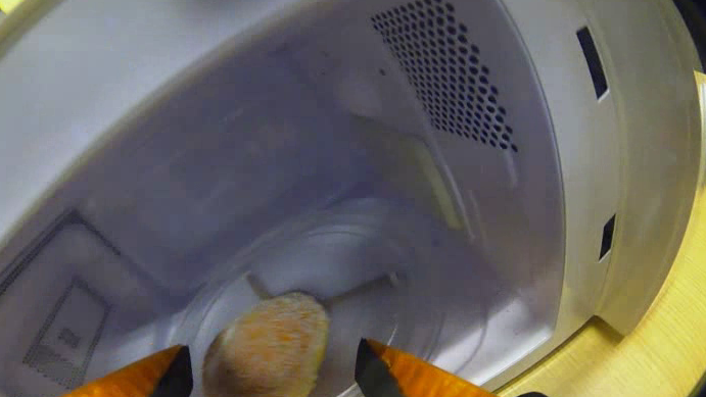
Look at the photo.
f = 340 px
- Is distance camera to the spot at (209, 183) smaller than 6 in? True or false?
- false
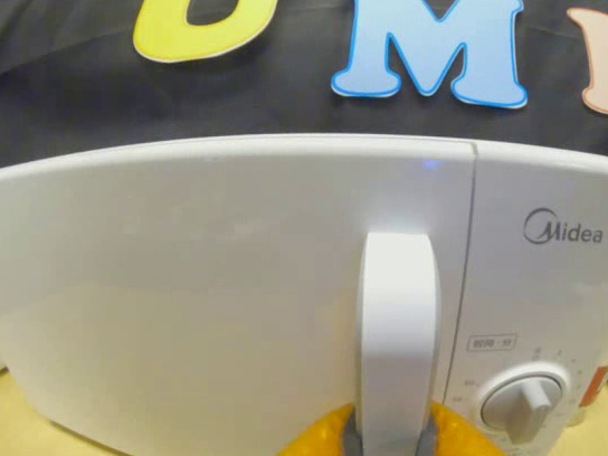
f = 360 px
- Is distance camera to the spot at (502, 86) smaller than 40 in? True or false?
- true
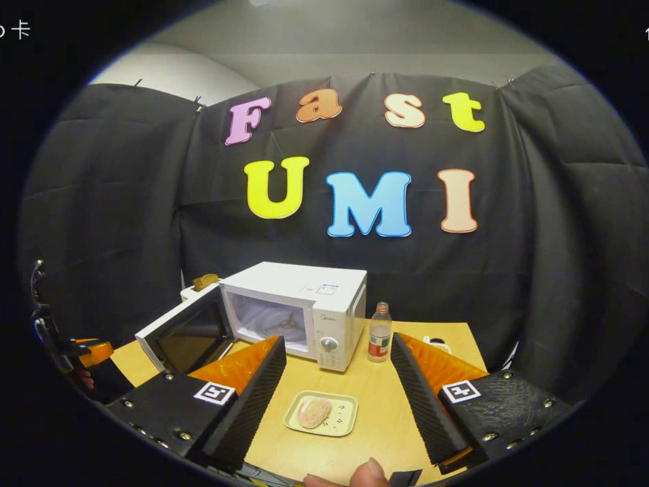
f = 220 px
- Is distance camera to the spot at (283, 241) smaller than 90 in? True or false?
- true
